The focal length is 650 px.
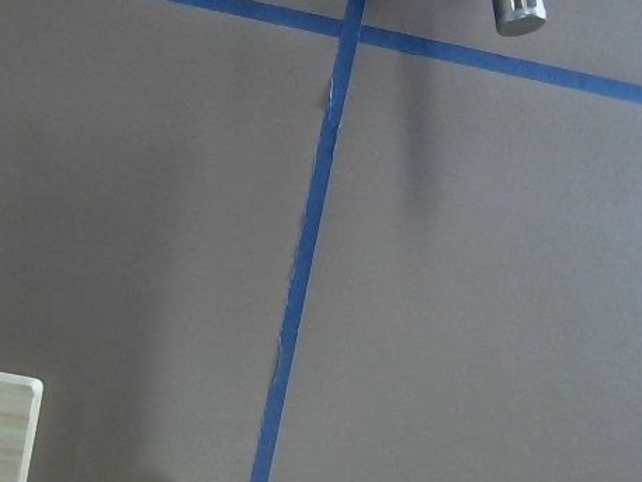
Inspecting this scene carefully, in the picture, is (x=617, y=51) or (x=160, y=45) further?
(x=617, y=51)

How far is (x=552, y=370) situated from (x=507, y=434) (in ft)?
0.152

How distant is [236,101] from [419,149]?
109 mm

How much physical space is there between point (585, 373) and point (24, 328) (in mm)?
325

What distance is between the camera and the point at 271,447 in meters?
0.373

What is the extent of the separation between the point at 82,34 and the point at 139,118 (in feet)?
0.186

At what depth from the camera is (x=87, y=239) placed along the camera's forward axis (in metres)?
0.357

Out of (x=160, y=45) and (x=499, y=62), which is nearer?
(x=160, y=45)

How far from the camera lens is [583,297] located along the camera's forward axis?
394 millimetres

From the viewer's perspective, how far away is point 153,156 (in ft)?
1.184

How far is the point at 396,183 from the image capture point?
37.8 cm

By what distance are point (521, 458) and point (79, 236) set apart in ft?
0.941

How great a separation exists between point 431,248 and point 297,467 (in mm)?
148

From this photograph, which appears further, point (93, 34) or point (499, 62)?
point (499, 62)

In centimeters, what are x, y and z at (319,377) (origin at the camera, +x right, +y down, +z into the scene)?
(-0.1, 7.8, 37.5)

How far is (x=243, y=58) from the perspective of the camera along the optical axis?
1.200ft

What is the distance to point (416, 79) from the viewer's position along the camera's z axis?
14.91 inches

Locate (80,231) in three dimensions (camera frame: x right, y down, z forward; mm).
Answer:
(-135, -5, 357)

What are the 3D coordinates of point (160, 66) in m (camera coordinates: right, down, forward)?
(-0.090, -0.098, 0.360)

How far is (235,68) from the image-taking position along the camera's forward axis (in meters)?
0.365

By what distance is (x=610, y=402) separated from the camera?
39.8cm
